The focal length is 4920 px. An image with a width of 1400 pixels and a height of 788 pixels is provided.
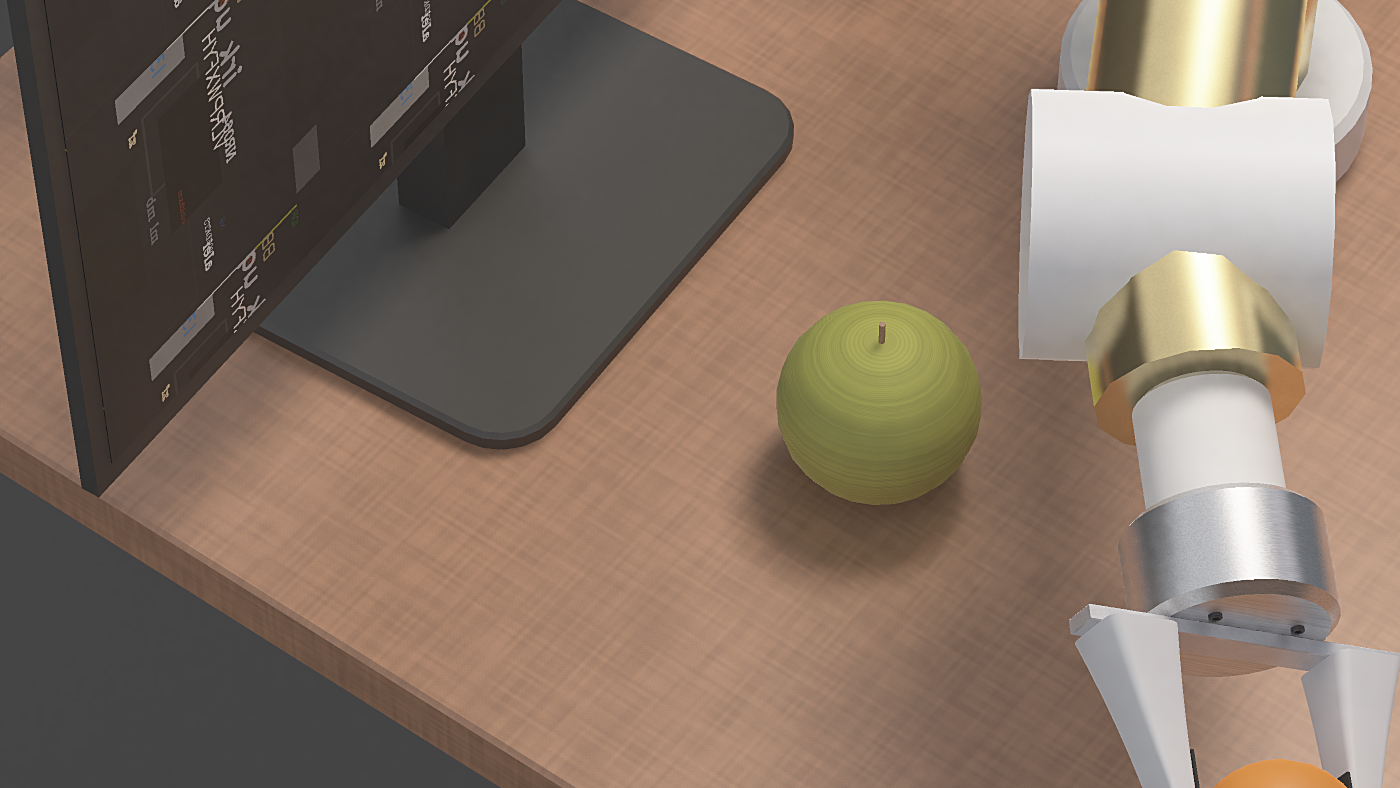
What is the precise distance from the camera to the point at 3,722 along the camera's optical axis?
300.2 centimetres

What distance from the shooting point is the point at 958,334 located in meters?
1.978

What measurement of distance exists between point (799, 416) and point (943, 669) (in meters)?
0.111

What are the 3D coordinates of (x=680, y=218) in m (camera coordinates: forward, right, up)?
(2.004, -0.008, 0.072)

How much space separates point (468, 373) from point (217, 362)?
0.137m

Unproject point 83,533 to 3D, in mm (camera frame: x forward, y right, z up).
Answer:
(3095, -388, -88)

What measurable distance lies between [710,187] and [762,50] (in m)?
0.090

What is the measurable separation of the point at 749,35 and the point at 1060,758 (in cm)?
39.1

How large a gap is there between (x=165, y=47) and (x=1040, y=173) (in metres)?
0.308

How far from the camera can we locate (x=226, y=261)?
1.817 m

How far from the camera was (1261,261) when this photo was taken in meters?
1.721

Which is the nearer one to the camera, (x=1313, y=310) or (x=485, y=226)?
(x=1313, y=310)

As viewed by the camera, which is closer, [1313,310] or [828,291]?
[1313,310]

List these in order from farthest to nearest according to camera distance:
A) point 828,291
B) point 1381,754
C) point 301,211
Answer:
1. point 828,291
2. point 301,211
3. point 1381,754

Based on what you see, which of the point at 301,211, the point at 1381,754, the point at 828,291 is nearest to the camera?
the point at 1381,754

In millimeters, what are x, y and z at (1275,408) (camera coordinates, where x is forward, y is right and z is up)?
(1746, 204, -5)

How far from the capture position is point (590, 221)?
2.003 metres

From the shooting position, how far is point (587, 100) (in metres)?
2.046

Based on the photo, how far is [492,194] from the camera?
2012mm

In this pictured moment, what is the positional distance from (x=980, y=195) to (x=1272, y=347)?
0.331 metres

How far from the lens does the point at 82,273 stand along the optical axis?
1.726 metres

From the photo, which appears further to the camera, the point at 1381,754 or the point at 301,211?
the point at 301,211

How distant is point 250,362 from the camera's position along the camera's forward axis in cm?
196.8
